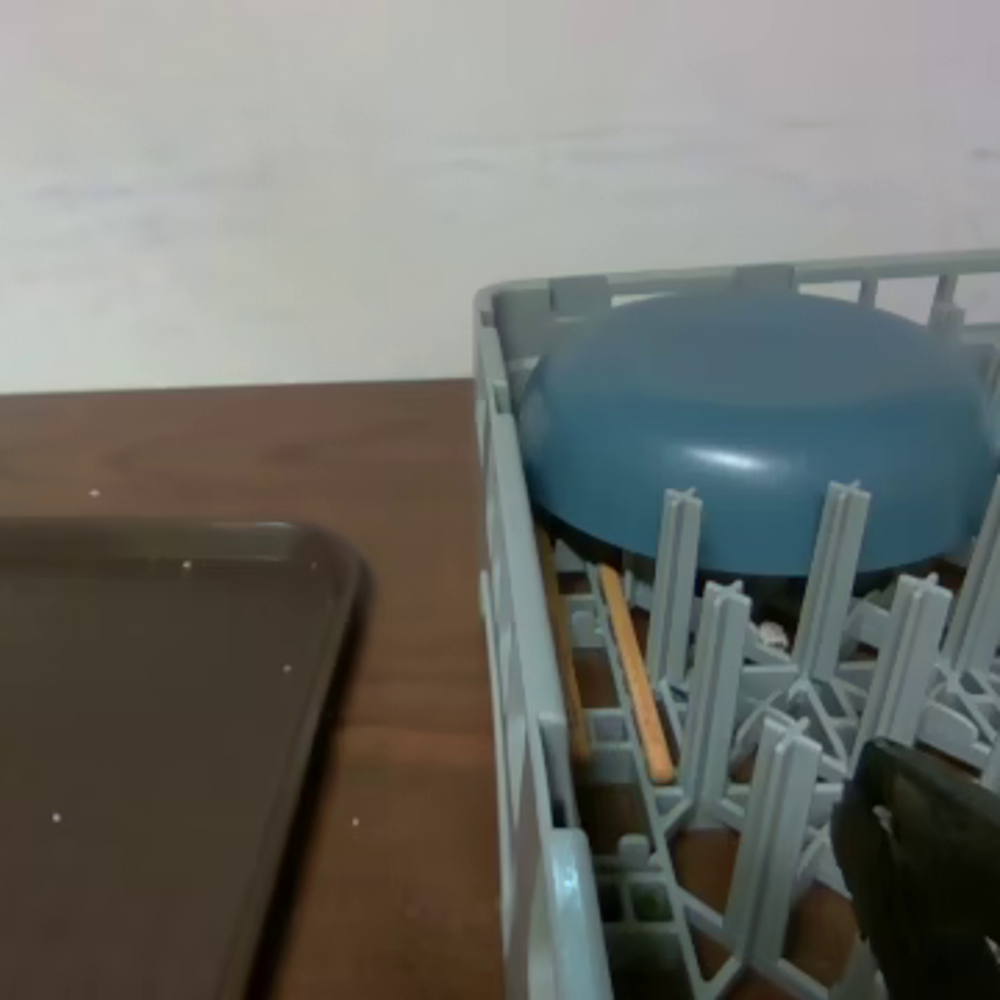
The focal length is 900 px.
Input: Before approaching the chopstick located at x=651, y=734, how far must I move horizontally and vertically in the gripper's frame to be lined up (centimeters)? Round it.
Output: 9 cm right, 12 cm down.
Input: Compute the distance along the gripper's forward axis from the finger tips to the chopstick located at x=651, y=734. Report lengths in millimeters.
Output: 167 mm.
